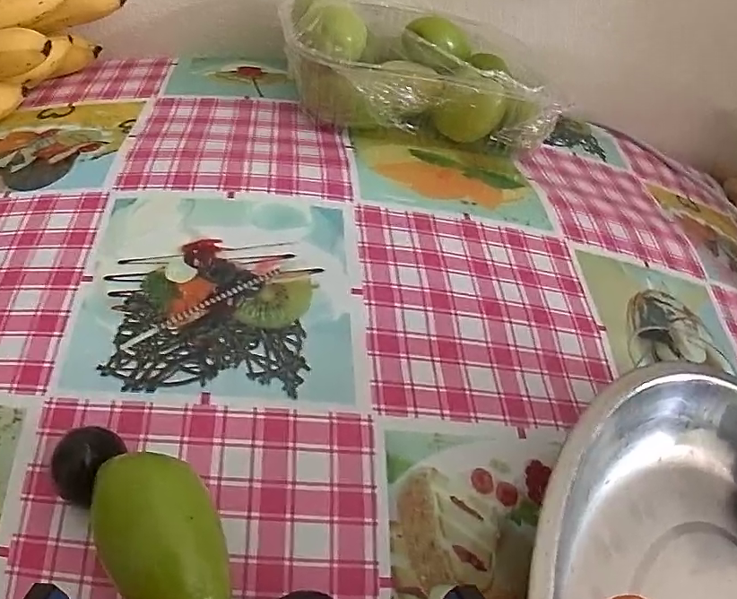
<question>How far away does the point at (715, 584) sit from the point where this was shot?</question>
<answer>183 mm.</answer>
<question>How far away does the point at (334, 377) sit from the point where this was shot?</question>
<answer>208 mm.</answer>
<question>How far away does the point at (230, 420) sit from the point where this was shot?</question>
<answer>186 mm.</answer>
